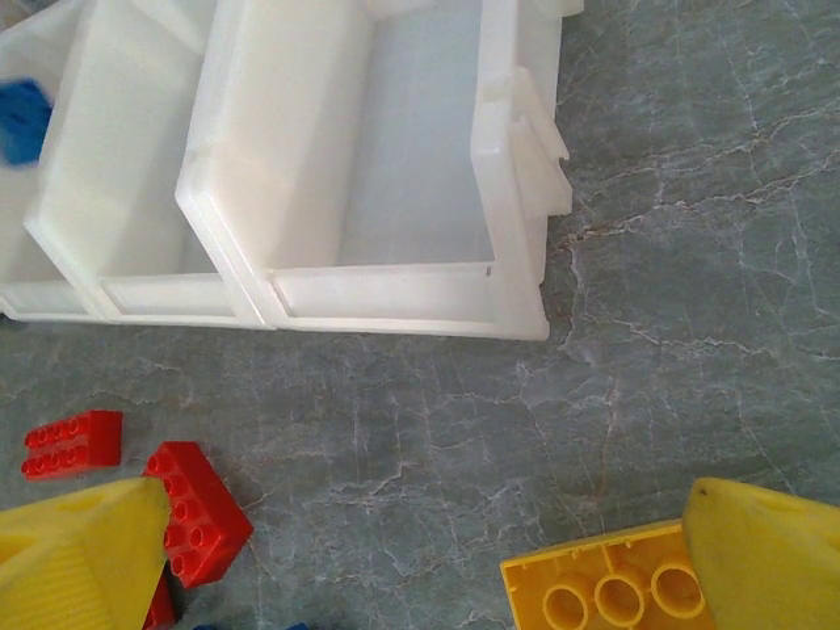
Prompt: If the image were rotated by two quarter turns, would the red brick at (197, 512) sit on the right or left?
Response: right

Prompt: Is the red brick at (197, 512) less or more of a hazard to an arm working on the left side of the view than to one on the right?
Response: more

